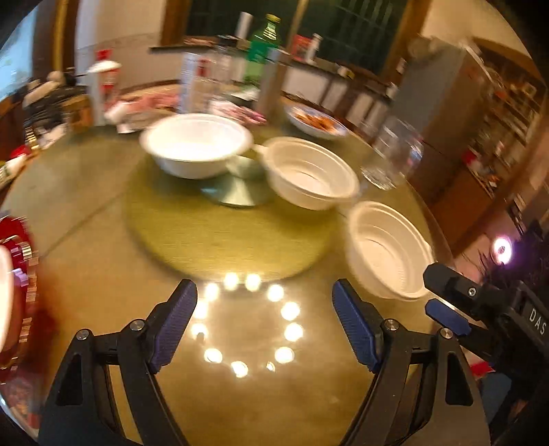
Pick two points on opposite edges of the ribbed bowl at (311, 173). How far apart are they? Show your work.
True size ≈ 14.5 cm
Edges: (258, 154), (355, 196)
Size in pixels = √((355 - 258)² + (196 - 154)²) = 106 px
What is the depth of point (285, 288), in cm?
24.6
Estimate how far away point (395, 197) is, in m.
0.454
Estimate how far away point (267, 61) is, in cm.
39.4
